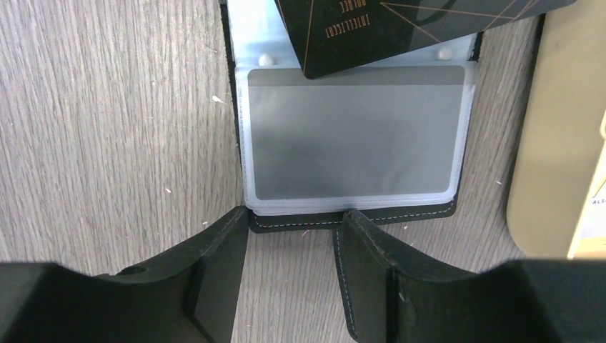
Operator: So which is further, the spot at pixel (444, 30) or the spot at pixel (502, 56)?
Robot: The spot at pixel (502, 56).
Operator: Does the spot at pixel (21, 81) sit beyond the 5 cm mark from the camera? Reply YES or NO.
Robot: YES.
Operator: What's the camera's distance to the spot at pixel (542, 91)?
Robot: 12.3 cm.
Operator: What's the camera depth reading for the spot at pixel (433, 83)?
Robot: 11.9 cm.
